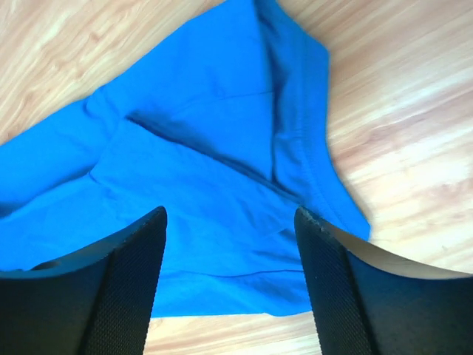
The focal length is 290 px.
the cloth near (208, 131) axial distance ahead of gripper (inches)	3.6
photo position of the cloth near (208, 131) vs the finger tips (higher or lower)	higher
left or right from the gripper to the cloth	left
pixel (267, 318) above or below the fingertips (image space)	below
